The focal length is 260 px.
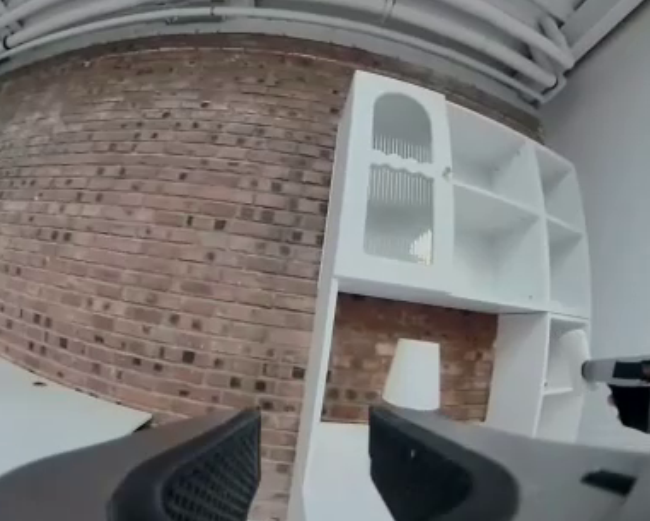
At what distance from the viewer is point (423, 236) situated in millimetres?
625

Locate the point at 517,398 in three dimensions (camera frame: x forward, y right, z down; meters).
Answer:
(0.696, 0.663, 0.457)

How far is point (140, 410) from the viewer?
69.8cm

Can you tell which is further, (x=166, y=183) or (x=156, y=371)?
(x=166, y=183)

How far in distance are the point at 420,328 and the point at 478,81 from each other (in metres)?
1.484

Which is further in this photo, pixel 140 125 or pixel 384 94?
pixel 140 125

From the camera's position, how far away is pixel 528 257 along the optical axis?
779 mm

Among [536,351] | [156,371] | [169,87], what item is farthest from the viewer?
[169,87]

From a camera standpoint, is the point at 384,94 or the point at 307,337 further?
the point at 307,337

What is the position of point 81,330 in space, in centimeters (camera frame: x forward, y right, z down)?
(71.5, -91.4, 25.0)

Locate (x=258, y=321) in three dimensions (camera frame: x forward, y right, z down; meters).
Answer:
(0.833, -0.224, 0.206)

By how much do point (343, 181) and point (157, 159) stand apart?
789mm

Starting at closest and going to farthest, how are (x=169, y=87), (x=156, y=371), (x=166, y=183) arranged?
(x=156, y=371) < (x=166, y=183) < (x=169, y=87)

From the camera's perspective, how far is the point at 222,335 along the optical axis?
0.805m

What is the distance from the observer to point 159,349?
75.8 centimetres

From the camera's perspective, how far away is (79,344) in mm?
703

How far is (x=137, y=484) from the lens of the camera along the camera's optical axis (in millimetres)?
35

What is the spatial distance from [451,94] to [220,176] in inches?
49.55

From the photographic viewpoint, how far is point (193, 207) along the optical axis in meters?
0.878

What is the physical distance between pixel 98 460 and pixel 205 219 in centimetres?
94.1

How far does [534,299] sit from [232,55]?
1.652m

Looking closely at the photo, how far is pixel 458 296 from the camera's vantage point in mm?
630

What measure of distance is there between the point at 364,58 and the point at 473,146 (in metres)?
0.750
